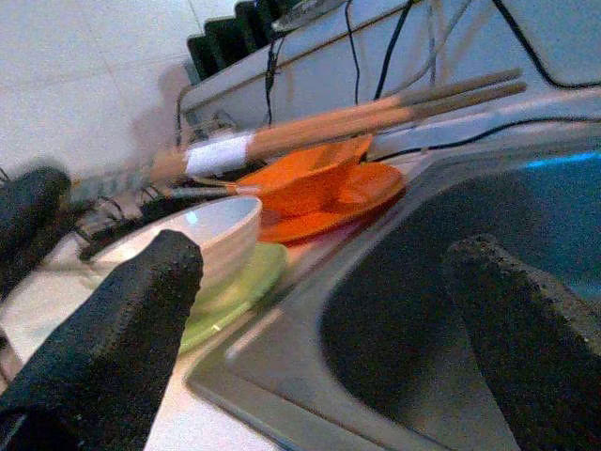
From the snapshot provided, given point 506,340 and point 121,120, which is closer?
point 506,340

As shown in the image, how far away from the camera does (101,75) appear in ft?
2.622

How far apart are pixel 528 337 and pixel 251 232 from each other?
24.0cm

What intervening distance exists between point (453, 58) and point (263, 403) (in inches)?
17.70

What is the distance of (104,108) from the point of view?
2.638ft

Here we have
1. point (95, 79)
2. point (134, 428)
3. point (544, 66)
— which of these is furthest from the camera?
point (95, 79)

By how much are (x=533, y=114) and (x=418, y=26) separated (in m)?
0.174

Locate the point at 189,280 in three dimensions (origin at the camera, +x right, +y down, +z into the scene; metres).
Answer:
(-0.027, 0.014, 0.090)

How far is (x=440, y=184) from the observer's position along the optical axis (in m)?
0.421

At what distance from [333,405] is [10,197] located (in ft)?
0.534

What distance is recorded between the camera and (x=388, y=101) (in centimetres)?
15.2

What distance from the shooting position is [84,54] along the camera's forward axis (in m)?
0.778

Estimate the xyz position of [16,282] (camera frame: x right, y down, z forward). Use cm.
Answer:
(-10.8, 2.3, 14.3)

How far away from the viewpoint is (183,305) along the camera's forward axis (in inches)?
3.40

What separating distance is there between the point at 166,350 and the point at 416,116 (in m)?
0.124

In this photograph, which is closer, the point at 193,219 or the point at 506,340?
the point at 506,340

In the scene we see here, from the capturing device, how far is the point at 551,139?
1.348ft

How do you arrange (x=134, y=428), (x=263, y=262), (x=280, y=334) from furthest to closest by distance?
1. (x=263, y=262)
2. (x=280, y=334)
3. (x=134, y=428)

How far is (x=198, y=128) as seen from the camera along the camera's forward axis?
2.989 ft

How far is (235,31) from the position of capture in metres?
0.793

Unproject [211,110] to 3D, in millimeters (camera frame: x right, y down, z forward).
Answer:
(-207, -257, 871)

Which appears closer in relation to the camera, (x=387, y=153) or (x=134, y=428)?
(x=134, y=428)

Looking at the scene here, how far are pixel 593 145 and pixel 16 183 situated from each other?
0.458 metres
